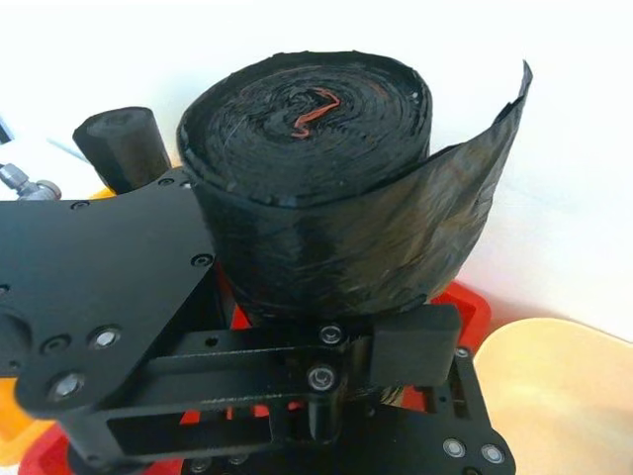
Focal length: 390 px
The camera is separated from the surface at (35, 110) by 633 mm.
Seen from the camera, the surface at (166, 307) lies at a depth of 80 mm.
In this photo, of the surface at (503, 426) and the surface at (569, 55), the more distant one is the surface at (503, 426).
The surface at (166, 307) and the surface at (184, 44) sit about 306 mm from each other.
The distance from the camera to the surface at (60, 225) is 107 mm.
Between the surface at (184, 44) and the surface at (74, 207), the object deeper in the scene is the surface at (184, 44).
